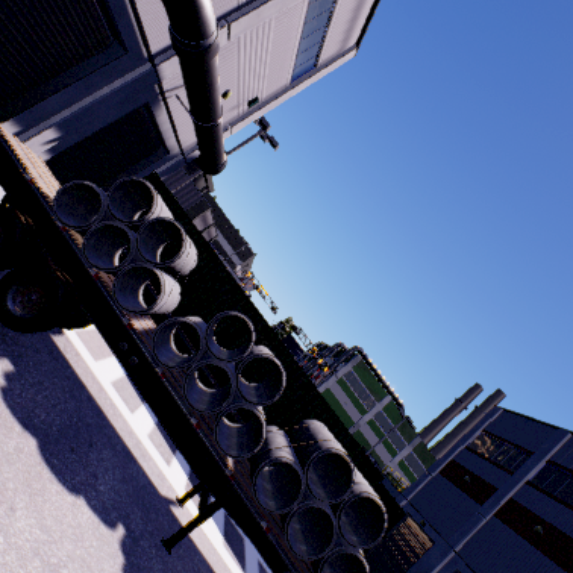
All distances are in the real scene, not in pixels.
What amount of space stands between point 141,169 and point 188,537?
14383mm

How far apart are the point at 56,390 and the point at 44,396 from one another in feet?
1.77

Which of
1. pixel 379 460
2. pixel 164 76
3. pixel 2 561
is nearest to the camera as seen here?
pixel 2 561

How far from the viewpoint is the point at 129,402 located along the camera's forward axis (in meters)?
11.6

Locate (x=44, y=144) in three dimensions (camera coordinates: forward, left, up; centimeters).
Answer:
(1334, 667, 399)

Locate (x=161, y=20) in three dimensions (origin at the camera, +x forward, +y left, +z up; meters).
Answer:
(11.71, 3.19, 6.81)

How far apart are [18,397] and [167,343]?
9.74 feet

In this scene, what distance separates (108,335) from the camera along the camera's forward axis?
8.82m

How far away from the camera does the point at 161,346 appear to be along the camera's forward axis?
29.4ft

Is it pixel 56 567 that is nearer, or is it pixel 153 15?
pixel 56 567

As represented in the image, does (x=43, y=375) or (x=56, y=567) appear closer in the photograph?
(x=56, y=567)

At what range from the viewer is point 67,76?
38.8ft

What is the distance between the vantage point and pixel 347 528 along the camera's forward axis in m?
9.14

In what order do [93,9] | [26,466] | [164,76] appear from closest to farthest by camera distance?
[26,466] < [93,9] < [164,76]

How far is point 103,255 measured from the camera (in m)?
9.45

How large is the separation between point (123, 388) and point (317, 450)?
17.7 ft

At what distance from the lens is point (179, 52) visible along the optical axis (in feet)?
36.9

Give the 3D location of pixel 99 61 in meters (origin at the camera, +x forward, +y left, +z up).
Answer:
(11.91, 4.75, 5.77)

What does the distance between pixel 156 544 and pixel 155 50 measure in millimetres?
11478

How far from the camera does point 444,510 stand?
3342 centimetres

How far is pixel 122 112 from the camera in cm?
1473

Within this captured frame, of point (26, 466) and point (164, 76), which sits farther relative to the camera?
point (164, 76)

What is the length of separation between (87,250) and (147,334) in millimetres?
1857
